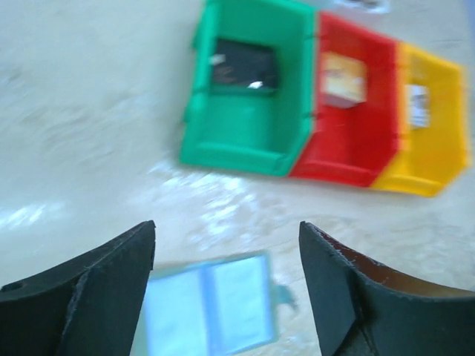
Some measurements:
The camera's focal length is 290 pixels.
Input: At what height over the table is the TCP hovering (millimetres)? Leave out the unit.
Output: 174
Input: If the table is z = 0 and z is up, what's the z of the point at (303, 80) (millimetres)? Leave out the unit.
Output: 70
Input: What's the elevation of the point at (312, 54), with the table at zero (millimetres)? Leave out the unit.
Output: 76
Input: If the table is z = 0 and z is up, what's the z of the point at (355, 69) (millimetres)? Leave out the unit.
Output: 35
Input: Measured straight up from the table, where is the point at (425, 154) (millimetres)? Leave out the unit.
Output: 20
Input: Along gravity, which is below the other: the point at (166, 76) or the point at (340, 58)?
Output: point at (166, 76)
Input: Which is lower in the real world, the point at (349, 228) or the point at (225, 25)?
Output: point at (349, 228)
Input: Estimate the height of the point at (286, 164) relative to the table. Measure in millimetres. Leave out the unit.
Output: 43
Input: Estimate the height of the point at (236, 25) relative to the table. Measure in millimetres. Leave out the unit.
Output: 50
